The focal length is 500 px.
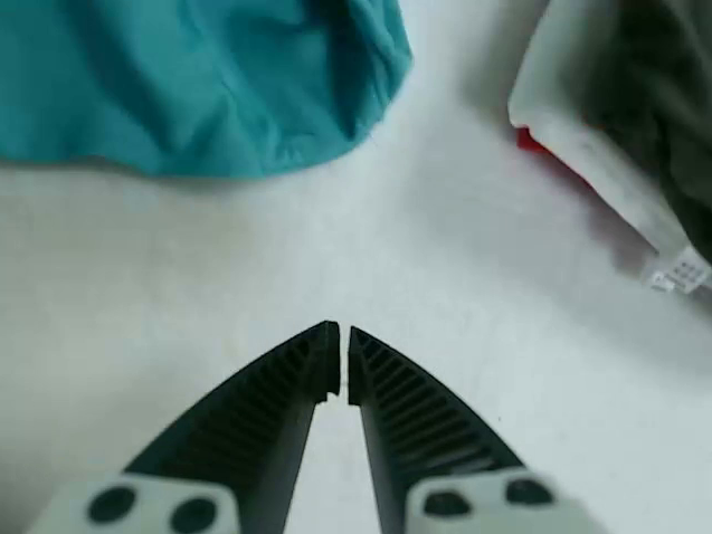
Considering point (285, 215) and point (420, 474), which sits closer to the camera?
point (420, 474)

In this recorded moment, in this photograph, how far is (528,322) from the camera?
0.20 metres

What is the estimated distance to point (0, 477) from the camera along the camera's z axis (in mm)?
170

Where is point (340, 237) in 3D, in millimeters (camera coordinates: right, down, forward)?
(-6, -11, 185)

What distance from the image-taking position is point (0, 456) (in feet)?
0.56

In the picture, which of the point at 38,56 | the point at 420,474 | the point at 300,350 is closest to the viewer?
the point at 420,474

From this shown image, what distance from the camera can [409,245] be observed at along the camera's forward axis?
0.19m

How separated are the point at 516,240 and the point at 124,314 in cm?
14.5

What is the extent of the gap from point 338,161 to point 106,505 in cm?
13.6

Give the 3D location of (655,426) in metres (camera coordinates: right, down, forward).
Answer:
(0.122, 0.065, 0.204)

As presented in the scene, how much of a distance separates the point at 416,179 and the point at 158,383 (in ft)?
0.39

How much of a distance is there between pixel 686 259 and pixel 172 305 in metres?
0.18

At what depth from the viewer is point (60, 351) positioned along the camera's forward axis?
17.2 centimetres

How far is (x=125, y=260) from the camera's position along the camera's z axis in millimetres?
174

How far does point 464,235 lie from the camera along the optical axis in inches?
7.52

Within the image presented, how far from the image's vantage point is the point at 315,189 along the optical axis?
18.3 centimetres

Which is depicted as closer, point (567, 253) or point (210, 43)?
point (210, 43)

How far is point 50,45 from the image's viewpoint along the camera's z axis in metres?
0.16

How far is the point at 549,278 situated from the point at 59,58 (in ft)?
0.61

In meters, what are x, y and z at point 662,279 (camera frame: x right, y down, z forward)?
(0.114, 0.005, 0.186)

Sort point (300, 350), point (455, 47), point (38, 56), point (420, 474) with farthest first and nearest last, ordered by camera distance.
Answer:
point (455, 47)
point (38, 56)
point (300, 350)
point (420, 474)

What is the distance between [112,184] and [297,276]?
0.07 m

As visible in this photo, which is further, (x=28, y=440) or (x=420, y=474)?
(x=28, y=440)
